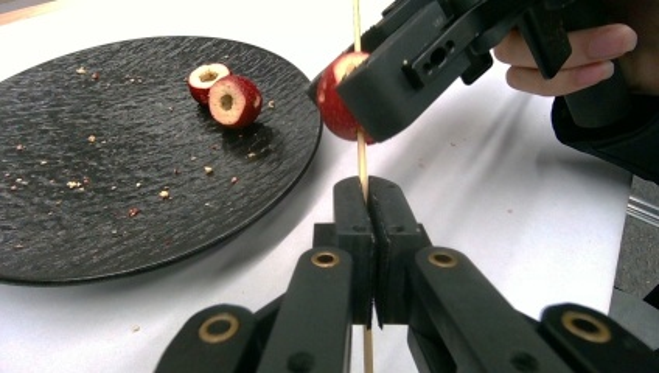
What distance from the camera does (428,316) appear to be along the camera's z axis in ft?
0.22

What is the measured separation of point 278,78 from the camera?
0.24 m

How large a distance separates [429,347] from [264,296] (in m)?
0.10

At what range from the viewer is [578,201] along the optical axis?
195mm

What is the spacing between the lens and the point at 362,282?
0.258 ft

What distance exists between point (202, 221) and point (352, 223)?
9.8 centimetres

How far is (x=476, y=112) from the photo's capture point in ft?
0.82

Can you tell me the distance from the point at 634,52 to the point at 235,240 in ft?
0.69

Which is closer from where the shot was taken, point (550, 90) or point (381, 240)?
point (381, 240)

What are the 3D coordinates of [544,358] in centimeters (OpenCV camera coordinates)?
(3.0, 2.4, 4.6)

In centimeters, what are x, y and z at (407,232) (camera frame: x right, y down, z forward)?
(1.8, 1.0, 7.7)

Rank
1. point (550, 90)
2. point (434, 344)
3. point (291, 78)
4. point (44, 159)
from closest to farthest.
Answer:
point (434, 344), point (550, 90), point (44, 159), point (291, 78)

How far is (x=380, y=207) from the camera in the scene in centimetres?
8.9

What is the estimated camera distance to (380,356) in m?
0.14

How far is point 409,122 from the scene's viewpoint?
103 mm

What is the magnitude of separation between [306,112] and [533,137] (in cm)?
15.8

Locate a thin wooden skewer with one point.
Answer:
[361, 159]

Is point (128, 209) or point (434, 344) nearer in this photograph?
point (434, 344)
